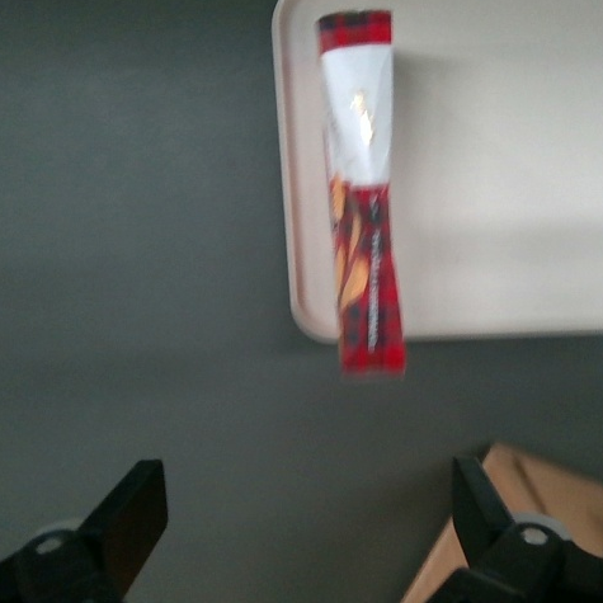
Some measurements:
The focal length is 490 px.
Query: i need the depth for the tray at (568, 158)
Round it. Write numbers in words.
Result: thirty-seven centimetres
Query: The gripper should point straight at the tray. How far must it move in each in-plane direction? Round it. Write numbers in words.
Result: right by eighteen centimetres / up by thirteen centimetres
